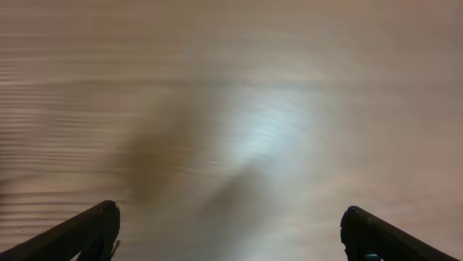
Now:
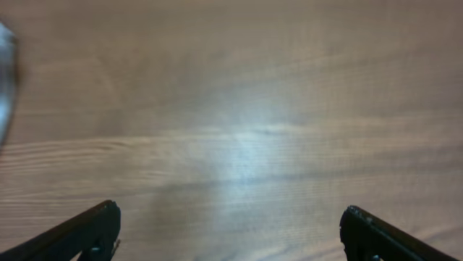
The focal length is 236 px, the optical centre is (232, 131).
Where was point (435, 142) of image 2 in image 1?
out of view
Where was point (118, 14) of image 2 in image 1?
[136, 93]
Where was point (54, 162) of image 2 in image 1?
out of view
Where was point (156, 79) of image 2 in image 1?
[197, 215]
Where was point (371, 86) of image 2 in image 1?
out of view
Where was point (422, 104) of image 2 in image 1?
out of view
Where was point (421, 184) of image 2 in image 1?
out of view
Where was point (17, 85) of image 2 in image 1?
out of view
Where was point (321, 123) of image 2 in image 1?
out of view
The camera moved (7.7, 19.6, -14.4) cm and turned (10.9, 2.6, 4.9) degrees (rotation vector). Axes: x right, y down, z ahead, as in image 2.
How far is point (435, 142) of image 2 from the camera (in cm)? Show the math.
Match in image 1: out of view, so can't triangulate
Depth ≈ 35.7 cm
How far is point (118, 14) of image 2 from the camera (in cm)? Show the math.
Match in image 1: (136, 93)
Lens distortion: small
Corrected for the turn = (136, 93) rotated by (-10.9, -2.6, -4.9) degrees = (123, 147)
Disparity in y = 147 - 14 = 133 px
Pixels from centre = 147 - 131 = 16 px
Depth = (focal length · move down - pixels from centre · move ahead) / disparity = (236 · 19.6 - 16 · (-14.4)) / 133 = (4625.6 - (-230.4)) / 133 = 4856 / 133 = 36.5 cm
